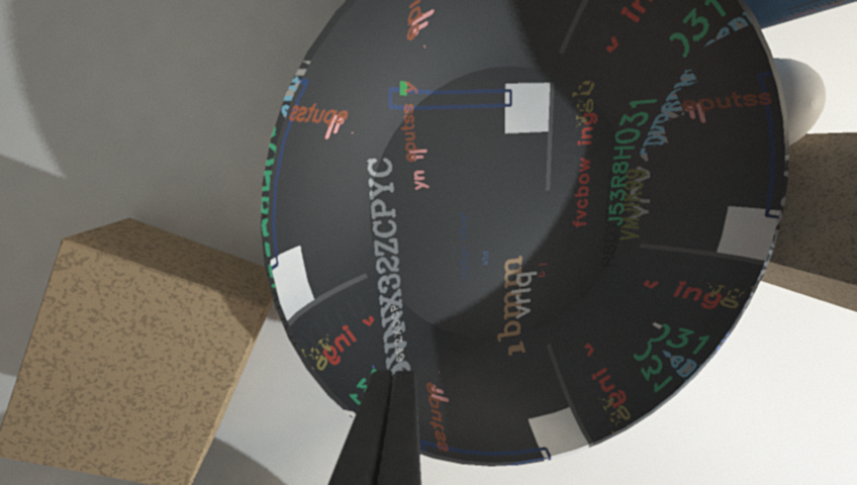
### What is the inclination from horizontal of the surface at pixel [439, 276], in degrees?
0

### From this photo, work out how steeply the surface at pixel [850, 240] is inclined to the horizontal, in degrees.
90

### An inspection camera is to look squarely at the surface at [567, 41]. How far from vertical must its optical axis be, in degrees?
47

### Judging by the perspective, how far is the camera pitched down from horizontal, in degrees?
72

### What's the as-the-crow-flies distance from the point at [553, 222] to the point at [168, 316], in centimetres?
18.0

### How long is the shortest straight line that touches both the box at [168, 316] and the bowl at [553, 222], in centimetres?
1.5

